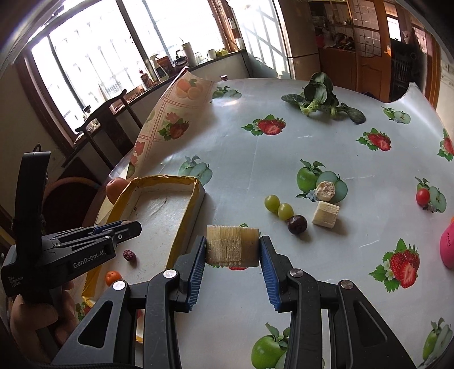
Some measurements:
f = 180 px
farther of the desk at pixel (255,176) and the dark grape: the desk
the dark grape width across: 2.8 cm
